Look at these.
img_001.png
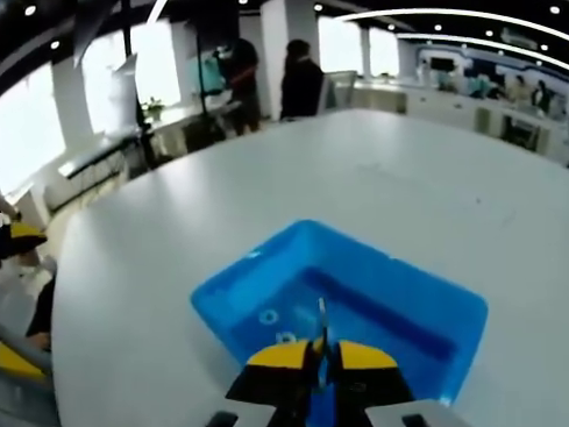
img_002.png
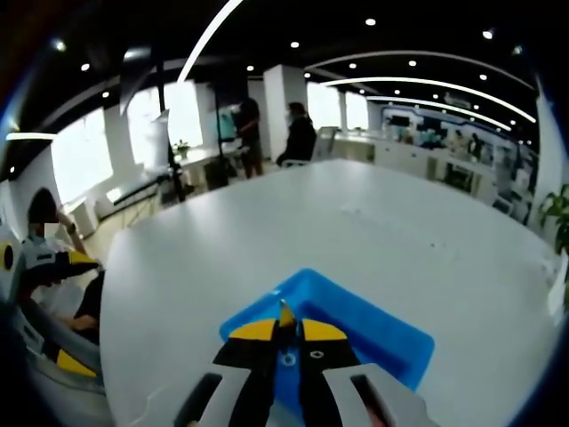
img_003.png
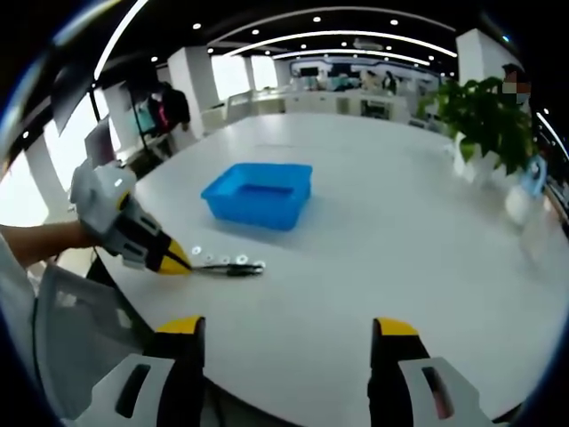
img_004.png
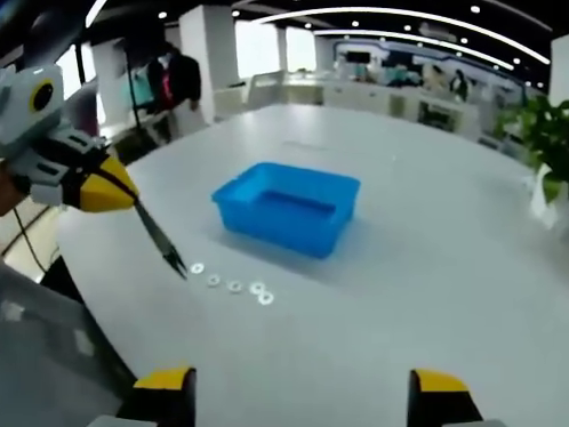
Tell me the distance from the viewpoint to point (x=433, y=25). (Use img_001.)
334.9 centimeters
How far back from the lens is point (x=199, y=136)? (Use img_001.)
225.4 centimeters
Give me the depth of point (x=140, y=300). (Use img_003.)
21.4 centimeters
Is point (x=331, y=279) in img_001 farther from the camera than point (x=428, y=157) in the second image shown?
no
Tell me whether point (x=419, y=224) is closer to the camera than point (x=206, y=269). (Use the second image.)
no
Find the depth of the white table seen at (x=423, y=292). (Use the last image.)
22.4 centimeters
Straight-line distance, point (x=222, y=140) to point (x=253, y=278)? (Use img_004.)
56.3 centimeters
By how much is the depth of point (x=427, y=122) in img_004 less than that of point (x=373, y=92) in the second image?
66.5 centimeters
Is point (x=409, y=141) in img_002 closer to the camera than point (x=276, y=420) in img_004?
no
